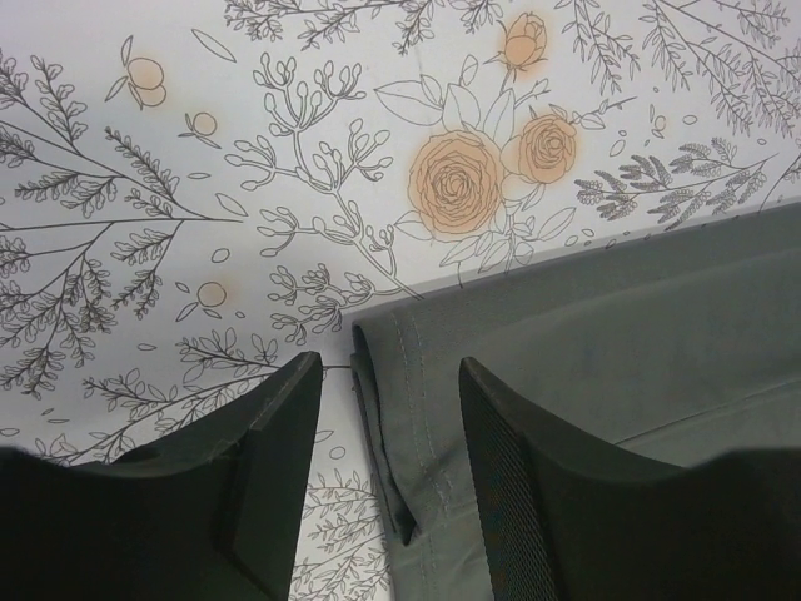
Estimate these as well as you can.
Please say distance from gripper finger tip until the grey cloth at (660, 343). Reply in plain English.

About 6.4 inches from the grey cloth at (660, 343).

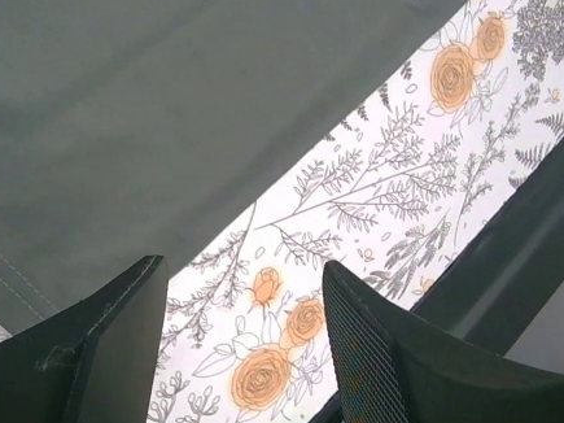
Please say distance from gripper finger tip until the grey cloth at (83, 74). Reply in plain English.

About 4.4 inches from the grey cloth at (83, 74).

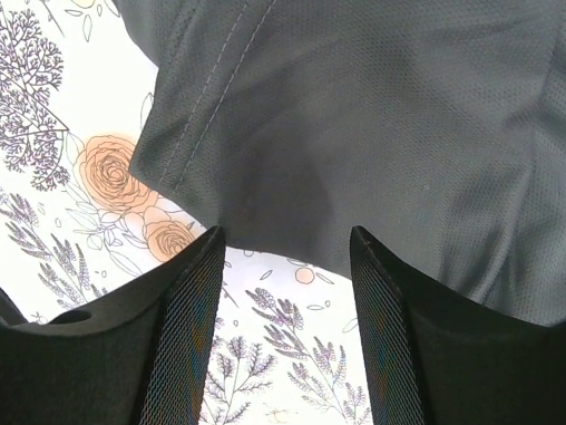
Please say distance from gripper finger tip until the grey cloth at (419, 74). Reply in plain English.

About 2.6 inches from the grey cloth at (419, 74).

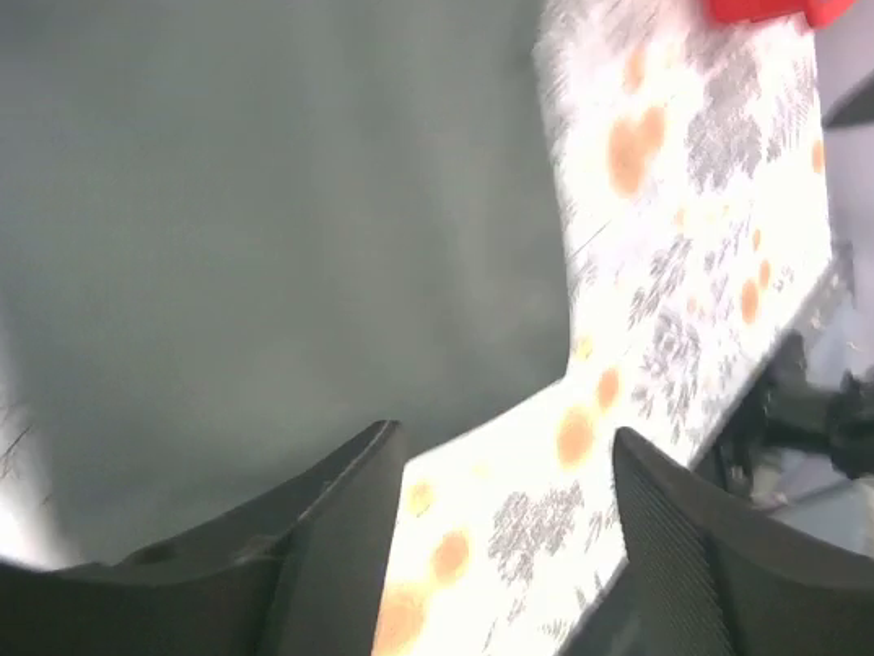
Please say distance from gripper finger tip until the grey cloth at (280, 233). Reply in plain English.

About 4.7 inches from the grey cloth at (280, 233).

